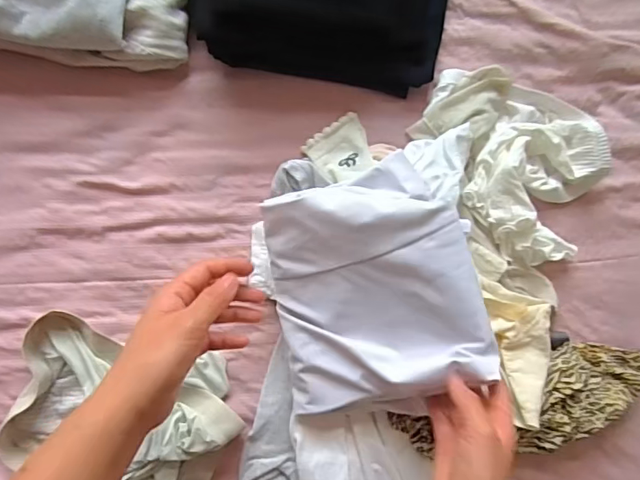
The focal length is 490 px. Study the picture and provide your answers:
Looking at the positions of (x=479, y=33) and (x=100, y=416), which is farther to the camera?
(x=479, y=33)

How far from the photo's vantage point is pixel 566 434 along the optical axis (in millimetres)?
518

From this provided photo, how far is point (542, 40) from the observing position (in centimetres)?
56.4

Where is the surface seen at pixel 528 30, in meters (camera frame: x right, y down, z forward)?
(0.240, -0.242, 0.564)

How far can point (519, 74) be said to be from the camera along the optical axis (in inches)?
22.67

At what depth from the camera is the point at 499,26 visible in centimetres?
56.5

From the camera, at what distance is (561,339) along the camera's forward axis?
55.0 cm

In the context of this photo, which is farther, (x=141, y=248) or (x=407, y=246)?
(x=141, y=248)

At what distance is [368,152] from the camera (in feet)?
1.749

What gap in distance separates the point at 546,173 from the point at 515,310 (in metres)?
0.165

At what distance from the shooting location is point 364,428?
0.502m

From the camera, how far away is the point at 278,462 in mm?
510

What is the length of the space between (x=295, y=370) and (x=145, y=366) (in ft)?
0.660

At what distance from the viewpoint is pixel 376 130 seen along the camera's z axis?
553 millimetres

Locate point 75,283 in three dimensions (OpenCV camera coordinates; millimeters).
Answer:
(-253, 45, 507)

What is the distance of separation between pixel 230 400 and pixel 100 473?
24.0cm

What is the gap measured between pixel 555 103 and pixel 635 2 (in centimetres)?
17.1

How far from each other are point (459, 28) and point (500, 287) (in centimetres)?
29.8

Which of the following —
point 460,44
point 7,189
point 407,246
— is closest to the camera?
point 407,246

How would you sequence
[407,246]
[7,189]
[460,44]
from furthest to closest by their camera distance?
[460,44]
[7,189]
[407,246]

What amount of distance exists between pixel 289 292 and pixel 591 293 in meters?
0.358

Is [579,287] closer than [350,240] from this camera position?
No

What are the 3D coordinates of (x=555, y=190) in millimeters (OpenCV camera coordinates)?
(269, -57, 558)
